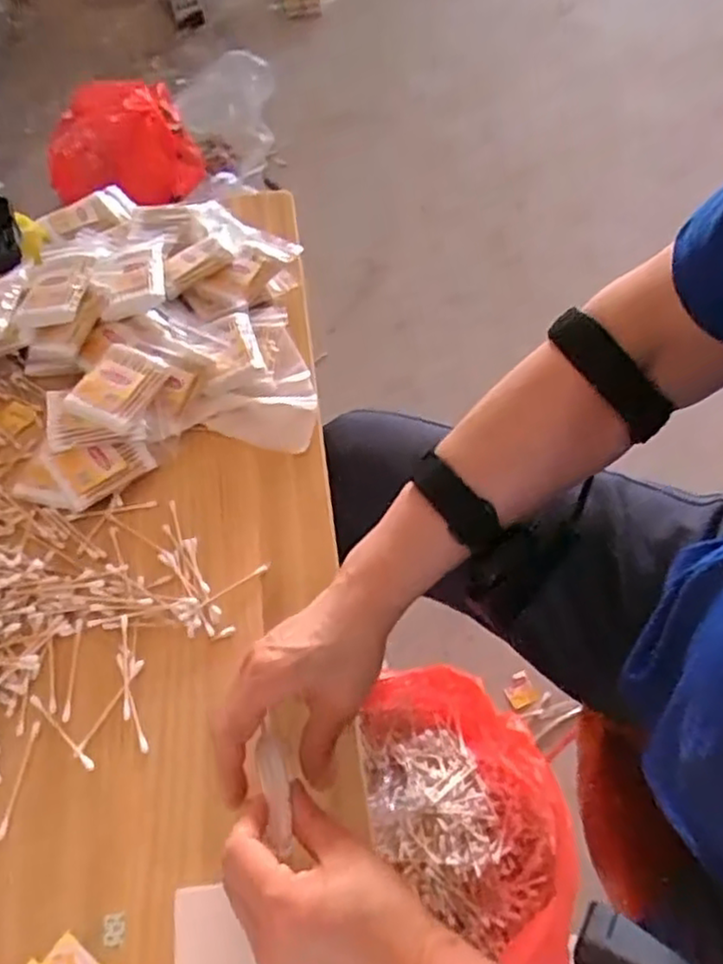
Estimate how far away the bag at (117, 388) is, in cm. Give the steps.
Opposite edges: (144, 352), (91, 423)
Physical size ~ 7.5 cm
Size in the image = sqrt((144 - 91)**2 + (423 - 352)**2) = 89 px
Focal length ~ 690 px
Distance = focal length * physical size / size in the image = 690 * 7.5 / 89 = 58.1 cm
